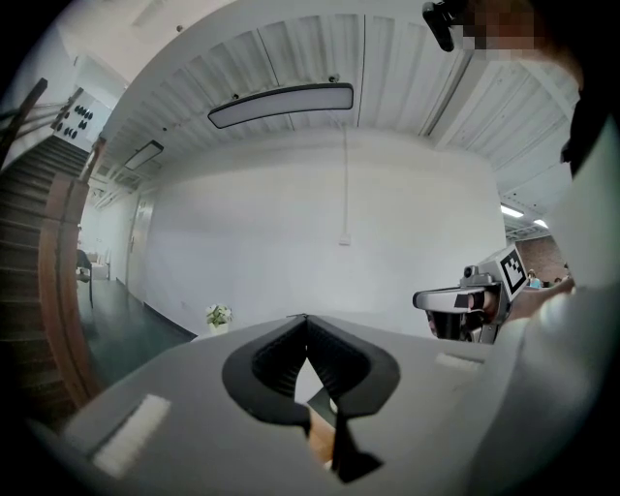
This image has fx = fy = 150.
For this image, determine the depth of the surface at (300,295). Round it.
Somewhere near 122 centimeters.
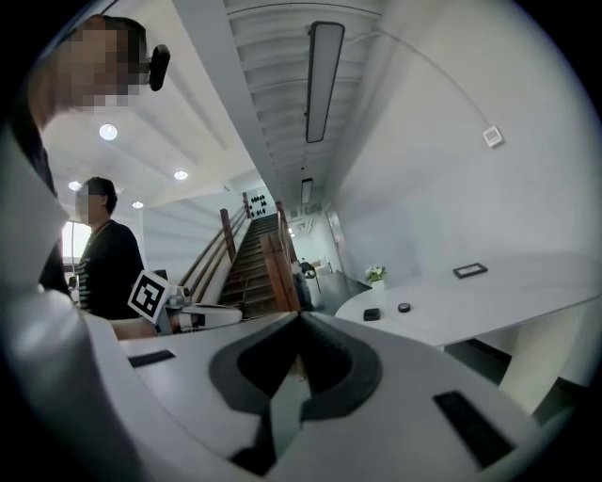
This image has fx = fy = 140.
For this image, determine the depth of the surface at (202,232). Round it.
Somewhere near 232 centimeters.
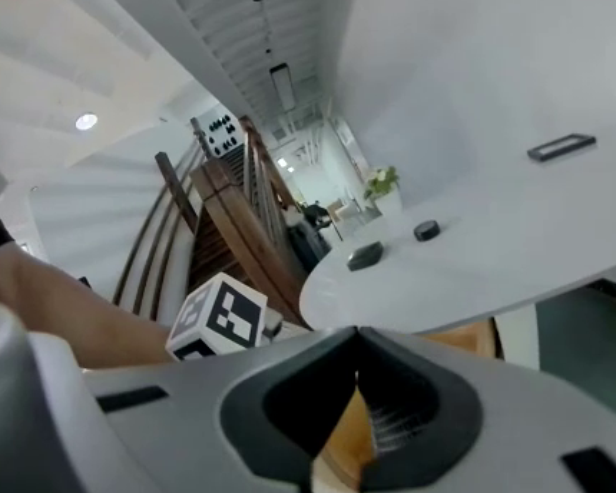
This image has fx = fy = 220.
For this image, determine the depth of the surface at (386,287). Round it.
Somewhere near 31 centimeters.
